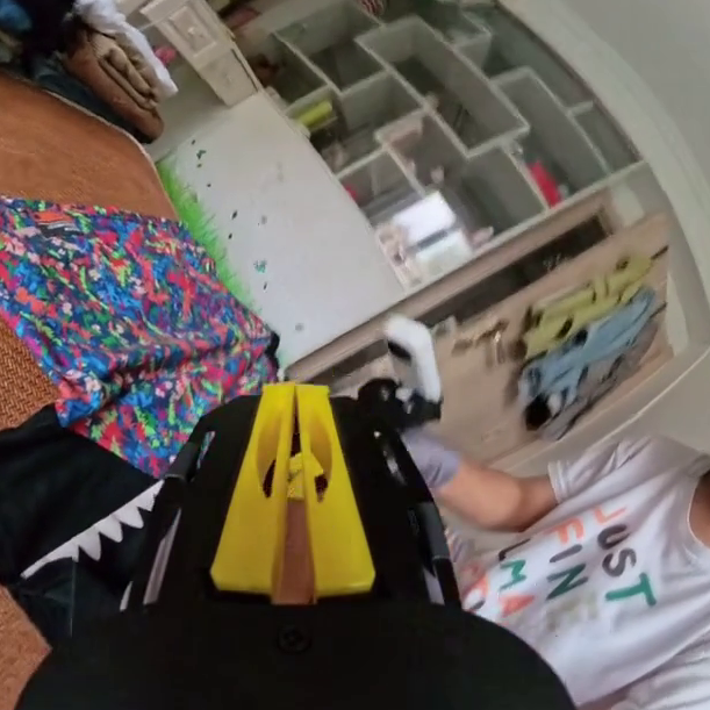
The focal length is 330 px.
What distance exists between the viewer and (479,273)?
2.419m

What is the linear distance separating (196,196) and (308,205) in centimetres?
96.8

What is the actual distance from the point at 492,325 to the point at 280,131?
7.070 ft

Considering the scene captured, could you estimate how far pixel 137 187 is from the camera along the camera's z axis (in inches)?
30.73

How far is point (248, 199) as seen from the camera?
92.84 inches

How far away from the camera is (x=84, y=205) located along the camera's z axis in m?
0.525

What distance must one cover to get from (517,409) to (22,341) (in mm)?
2575

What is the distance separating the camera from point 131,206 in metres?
0.711

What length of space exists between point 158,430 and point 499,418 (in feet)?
7.532

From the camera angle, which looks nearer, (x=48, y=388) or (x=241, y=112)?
(x=48, y=388)

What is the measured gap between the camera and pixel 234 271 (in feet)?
7.985

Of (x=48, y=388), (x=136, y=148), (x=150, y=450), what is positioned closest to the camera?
(x=48, y=388)

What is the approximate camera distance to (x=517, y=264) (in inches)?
96.29

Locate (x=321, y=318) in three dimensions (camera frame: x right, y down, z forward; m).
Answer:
(-0.251, -0.276, 2.475)

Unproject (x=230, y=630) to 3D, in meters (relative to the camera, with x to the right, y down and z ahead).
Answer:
(-0.020, 0.048, 0.041)

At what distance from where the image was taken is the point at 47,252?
1.224 ft

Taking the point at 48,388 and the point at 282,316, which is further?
the point at 282,316

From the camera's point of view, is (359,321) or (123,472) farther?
(359,321)

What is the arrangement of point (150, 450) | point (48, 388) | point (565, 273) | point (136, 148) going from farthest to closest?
1. point (565, 273)
2. point (136, 148)
3. point (150, 450)
4. point (48, 388)

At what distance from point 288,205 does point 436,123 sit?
1.371 m

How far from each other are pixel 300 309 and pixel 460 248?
132.5 centimetres

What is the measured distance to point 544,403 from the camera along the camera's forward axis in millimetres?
2207

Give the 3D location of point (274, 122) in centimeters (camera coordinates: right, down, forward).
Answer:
(-56.8, -191.1, 224.9)
